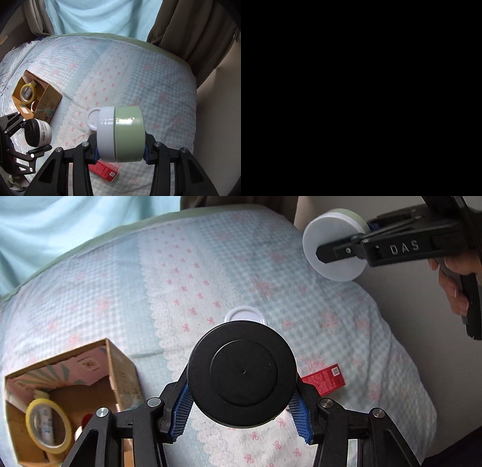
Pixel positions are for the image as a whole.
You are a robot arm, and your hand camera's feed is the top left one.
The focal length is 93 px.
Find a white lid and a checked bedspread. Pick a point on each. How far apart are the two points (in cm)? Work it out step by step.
White lid: at (93, 119), depth ≈ 24.8 cm
Checked bedspread: at (135, 75), depth ≈ 36.1 cm
Difference in the image plane ≈ 20.9 cm
Depth difference = 36.1 - 24.8 = 11.3 cm
Distance = √(difference in the image plane² + depth difference²) = √(20.9² + 11.3²) = 23.8 cm
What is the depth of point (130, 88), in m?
0.34
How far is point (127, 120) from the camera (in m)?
0.07
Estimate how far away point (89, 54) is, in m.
0.41
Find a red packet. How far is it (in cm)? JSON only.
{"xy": [105, 170], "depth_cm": 20.2}
